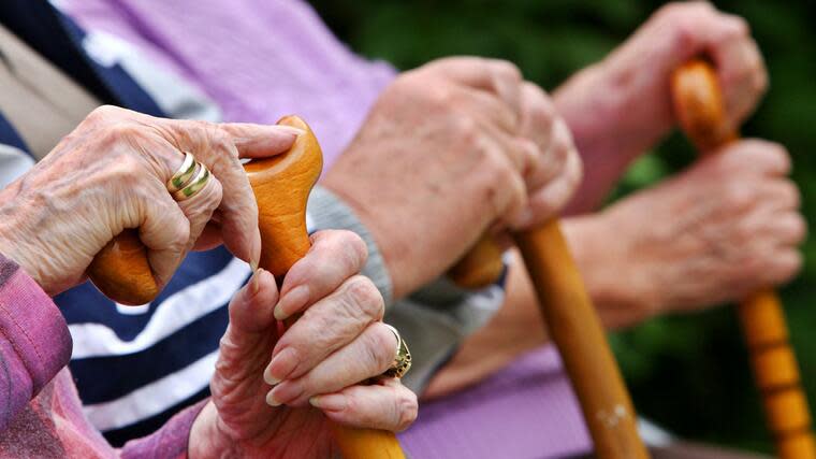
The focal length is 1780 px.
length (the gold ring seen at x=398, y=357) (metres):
0.023
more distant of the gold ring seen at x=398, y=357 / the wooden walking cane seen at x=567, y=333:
wooden walking cane
